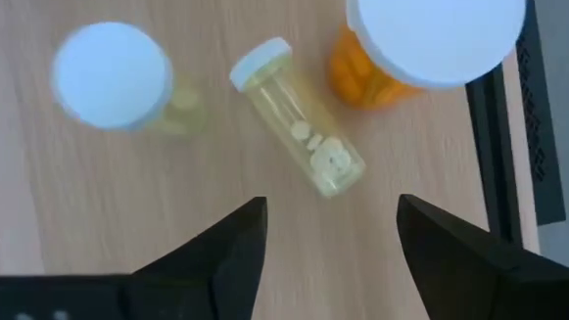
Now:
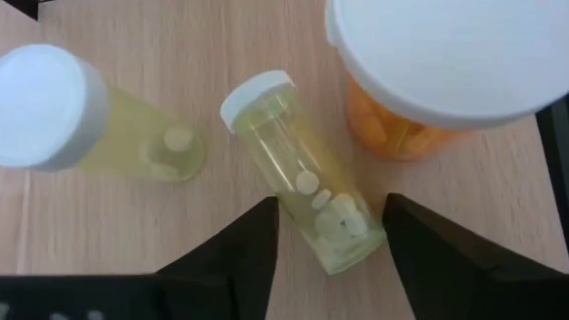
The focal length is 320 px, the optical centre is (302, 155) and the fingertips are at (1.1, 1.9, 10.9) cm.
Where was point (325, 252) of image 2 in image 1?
[321, 182]
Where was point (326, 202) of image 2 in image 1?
[318, 144]
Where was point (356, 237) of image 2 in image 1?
[343, 169]
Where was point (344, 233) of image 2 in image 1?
[332, 167]
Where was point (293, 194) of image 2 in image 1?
[292, 139]
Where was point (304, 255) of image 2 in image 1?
[298, 189]
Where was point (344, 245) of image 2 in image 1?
[335, 175]
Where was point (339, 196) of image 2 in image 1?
[328, 139]
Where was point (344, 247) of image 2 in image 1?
[335, 177]
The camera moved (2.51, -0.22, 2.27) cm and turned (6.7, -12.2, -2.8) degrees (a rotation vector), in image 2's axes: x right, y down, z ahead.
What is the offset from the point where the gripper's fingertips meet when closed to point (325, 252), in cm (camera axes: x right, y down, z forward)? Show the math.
Match in image 1: (321, 182)
Lens distortion: small
Without the rotation = (321, 182) rotated by (-6.7, 12.2, 2.8) degrees = (390, 225)
Disparity in x = 390 − 325 = 65 px
Pixels from centre = 390 − 302 = 88 px
Depth = (focal length × move right − pixels from centre × move ahead) ÷ disparity = (320 × 2.51 − 88 × 2.27) ÷ 65 = (803.2 − 199.76) ÷ 65 = 603.44 ÷ 65 = 9.3 cm
Right of the camera = (x − centre x) × depth ÷ focal length = (325 − 302) × 9.3 ÷ 320 = 0.7 cm
Down from the camera = (y − centre y) × depth ÷ focal length = (252 − 155) × 9.3 ÷ 320 = 2.8 cm
From the fingertips = (right, down, depth) − fingertips = (0.7, 2.8, 9.3) − (1.1, 1.9, 10.9) = (-0.4, 0.9, -1.6) cm
Would the fingertips close on that exact spot? yes
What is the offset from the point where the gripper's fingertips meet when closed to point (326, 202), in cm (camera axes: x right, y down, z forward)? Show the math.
Match in image 1: (318, 144)
Lens distortion: small
Without the rotation = (318, 144) rotated by (-6.7, 12.2, 2.8) degrees = (388, 184)
Disparity in x = 388 − 326 = 62 px
Pixels from centre = 388 − 302 = 86 px
Depth = (focal length × move right − pixels from centre × move ahead) ÷ disparity = (320 × 2.51 − 86 × 2.27) ÷ 62 = (803.2 − 195.22) ÷ 62 = 607.98 ÷ 62 = 9.8 cm
Right of the camera = (x − centre x) × depth ÷ focal length = (326 − 302) × 9.8 ÷ 320 = 0.7 cm
Down from the camera = (y − centre y) × depth ÷ focal length = (202 − 155) × 9.8 ÷ 320 = 1.4 cm
From the fingertips = (right, down, depth) − fingertips = (0.7, 1.4, 9.8) − (1.1, 1.9, 10.9) = (-0.4, -0.5, -1.1) cm
Would the fingertips close on that exact spot? yes
